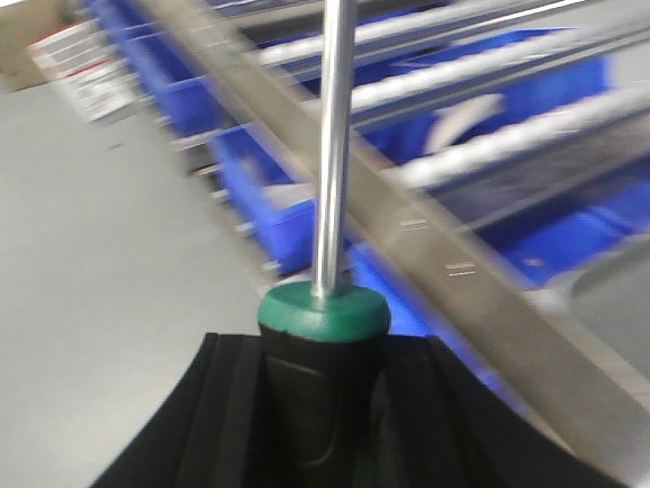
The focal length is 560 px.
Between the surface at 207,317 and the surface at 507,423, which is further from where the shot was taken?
The surface at 207,317
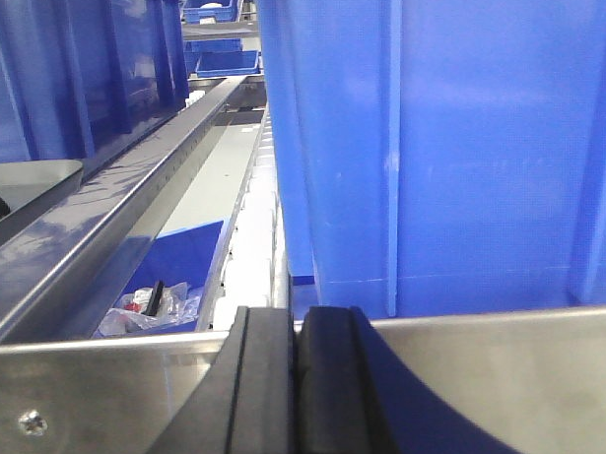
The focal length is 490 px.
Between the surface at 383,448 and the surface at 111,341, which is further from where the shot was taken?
The surface at 111,341
